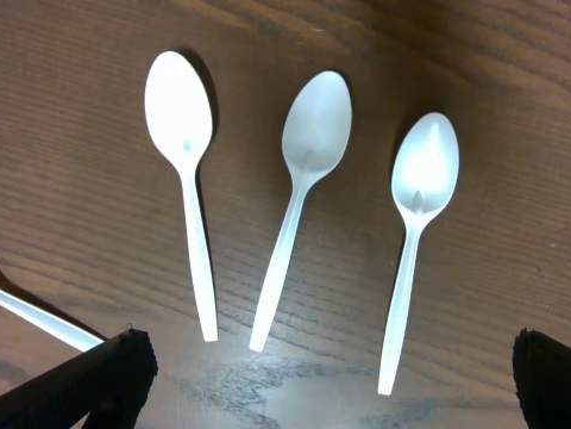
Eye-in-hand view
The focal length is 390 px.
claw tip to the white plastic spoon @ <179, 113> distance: 179 mm
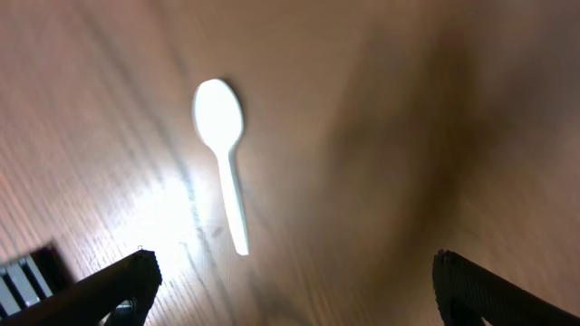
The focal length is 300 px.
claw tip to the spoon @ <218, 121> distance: 202 mm
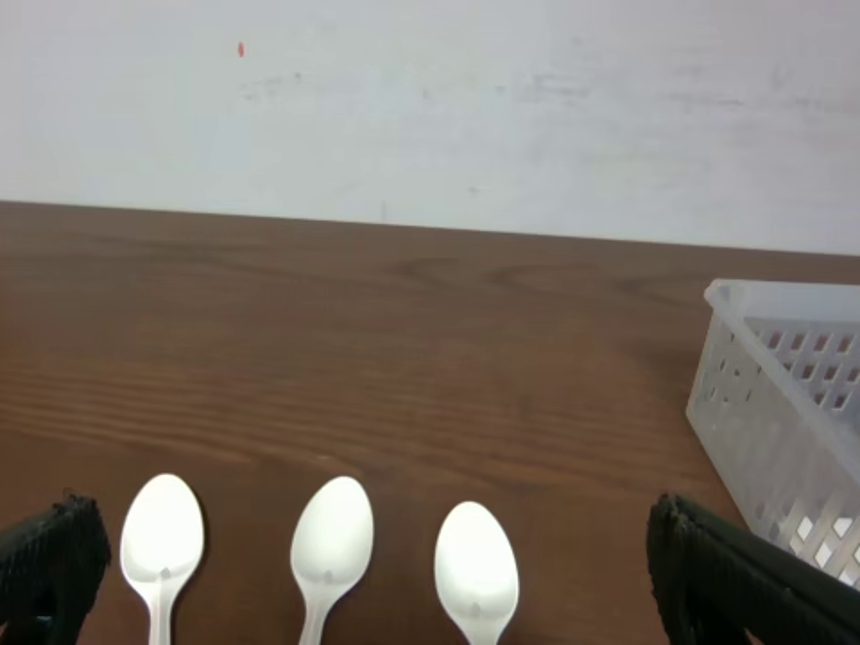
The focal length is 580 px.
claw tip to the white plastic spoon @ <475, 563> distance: 193 mm
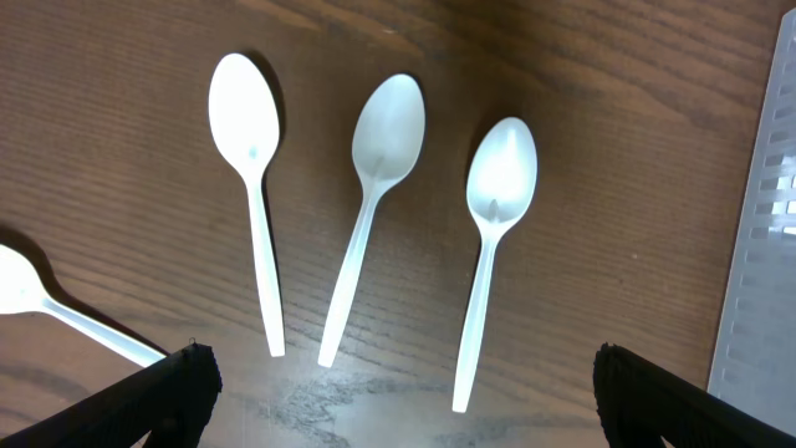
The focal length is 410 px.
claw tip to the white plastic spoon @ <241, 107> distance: 182 mm
